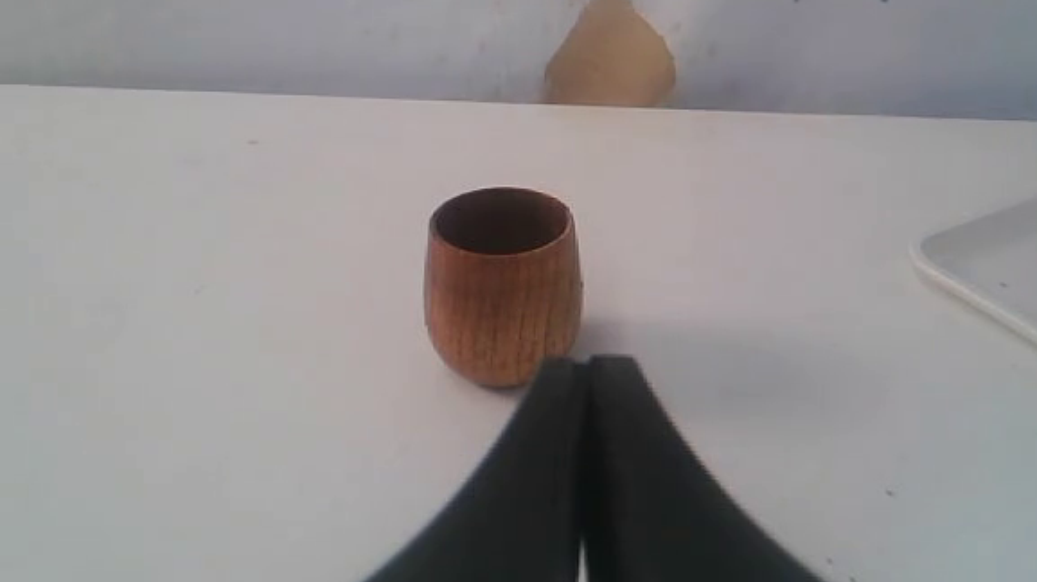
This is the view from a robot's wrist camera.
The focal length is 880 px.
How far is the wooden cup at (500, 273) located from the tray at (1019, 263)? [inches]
12.5 in.

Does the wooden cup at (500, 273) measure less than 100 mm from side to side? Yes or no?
Yes.

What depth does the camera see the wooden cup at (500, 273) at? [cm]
37.4 cm.

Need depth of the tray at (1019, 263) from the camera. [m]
0.510 m.

